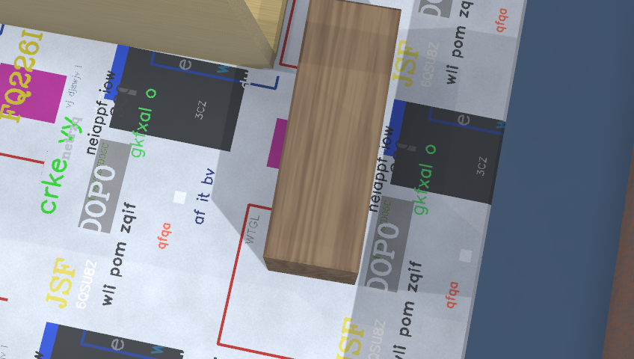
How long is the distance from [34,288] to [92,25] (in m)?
0.144

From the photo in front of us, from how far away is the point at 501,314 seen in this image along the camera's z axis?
124.7 cm

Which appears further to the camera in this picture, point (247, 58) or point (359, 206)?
point (247, 58)

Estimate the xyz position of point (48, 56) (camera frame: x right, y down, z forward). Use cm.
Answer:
(-14.8, -6.8, 58.1)

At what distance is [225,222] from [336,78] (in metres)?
0.103

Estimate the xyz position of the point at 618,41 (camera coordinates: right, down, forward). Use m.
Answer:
(0.376, -0.172, 1.316)

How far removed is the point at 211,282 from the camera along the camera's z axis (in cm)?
55.6

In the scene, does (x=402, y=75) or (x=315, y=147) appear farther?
(x=402, y=75)

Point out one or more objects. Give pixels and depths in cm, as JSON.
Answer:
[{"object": "block", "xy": [332, 140], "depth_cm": 51.2}]

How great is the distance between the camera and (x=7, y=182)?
567mm

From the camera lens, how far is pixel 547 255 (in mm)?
1261

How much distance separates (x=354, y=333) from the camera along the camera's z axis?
0.551 metres

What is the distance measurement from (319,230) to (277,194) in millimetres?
27

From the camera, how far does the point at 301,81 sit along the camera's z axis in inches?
20.41

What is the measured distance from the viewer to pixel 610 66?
130.9 centimetres

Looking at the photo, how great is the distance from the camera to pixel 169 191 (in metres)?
0.566

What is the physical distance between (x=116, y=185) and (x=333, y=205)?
0.131 metres

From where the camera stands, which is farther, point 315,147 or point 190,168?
point 190,168
